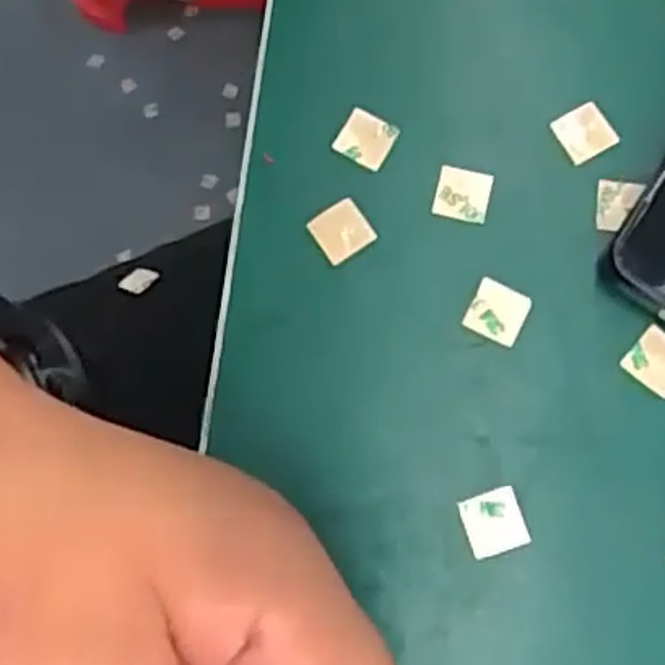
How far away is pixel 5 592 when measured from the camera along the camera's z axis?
0.18 meters

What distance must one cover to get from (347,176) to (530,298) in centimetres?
6.4

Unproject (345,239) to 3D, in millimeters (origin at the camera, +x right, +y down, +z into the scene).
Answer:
(4, -27, 277)

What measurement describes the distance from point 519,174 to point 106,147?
2.827 feet

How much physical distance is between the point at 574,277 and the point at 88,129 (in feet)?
2.96

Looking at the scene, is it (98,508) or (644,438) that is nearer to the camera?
(98,508)

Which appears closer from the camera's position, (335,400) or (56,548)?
(56,548)

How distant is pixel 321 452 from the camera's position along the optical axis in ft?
0.89

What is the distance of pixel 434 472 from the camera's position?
267mm

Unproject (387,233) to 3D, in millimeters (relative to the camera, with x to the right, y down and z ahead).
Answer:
(16, -29, 277)

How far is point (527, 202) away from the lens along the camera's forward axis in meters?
0.28

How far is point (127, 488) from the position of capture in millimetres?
202

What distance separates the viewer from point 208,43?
1.05 meters

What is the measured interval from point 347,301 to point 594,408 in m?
0.07

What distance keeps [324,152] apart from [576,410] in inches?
4.07

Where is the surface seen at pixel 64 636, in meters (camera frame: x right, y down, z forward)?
(-0.048, 0.054, 0.180)

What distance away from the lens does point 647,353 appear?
0.27 metres

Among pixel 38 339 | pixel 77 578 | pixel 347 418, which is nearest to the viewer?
pixel 77 578

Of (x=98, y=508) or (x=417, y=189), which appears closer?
(x=98, y=508)

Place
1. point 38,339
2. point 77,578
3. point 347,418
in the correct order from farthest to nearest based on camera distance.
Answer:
point 347,418, point 38,339, point 77,578

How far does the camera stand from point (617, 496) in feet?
0.86

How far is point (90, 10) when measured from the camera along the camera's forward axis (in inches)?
41.96

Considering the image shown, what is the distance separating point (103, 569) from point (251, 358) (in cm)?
9.7
